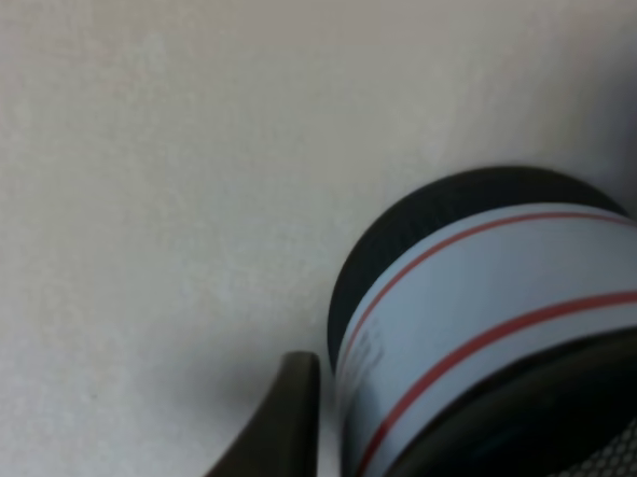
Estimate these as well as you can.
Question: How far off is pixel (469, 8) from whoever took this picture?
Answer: 15.4 centimeters

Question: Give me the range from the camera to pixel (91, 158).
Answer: 16.6 centimeters

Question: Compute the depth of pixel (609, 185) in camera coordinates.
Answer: 16.4 centimeters

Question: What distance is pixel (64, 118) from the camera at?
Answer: 16.3 centimeters

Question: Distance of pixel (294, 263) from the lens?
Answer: 17.1 centimeters

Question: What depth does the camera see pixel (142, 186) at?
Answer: 16.7 centimeters

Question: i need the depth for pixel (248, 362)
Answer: 17.9 centimeters

